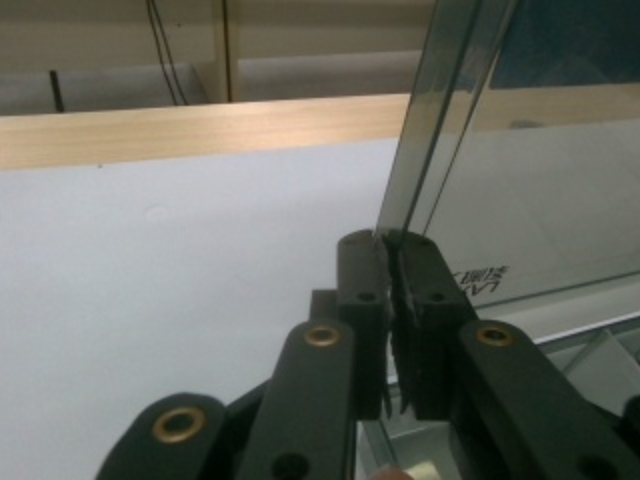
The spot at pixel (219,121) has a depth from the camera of 34.9 centimeters.
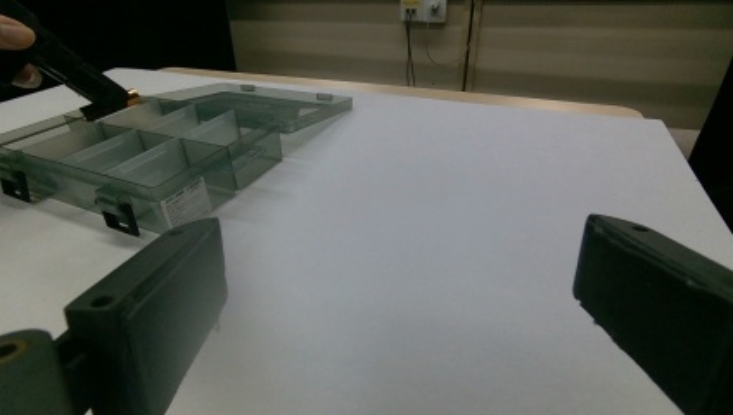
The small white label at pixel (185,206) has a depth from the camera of 24.3 centimeters.
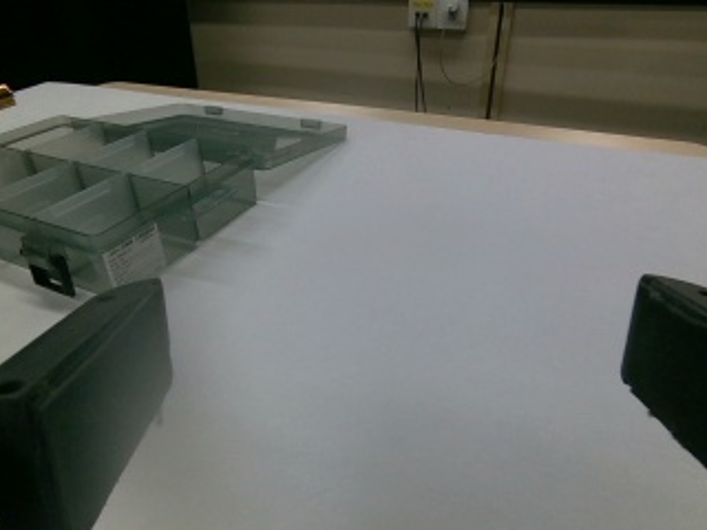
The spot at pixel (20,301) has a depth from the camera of 25.1 centimeters.
